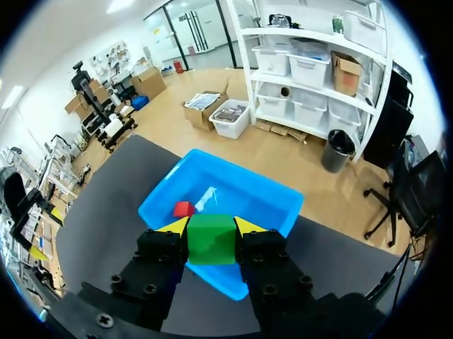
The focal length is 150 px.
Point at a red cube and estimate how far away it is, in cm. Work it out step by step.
Position in the image: (182, 209)
Opposite edges: (173, 209), (195, 209)
Apparent size = 195 - 173 = 22 px
Actual size ≈ 4.1 cm
Depth = focal length × actual size / apparent size = 150 × 4.1 / 22 = 28.0 cm
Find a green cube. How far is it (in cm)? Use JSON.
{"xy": [211, 239], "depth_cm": 9.6}
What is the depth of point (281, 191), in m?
0.206
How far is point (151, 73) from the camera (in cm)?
241.1
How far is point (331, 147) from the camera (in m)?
0.833
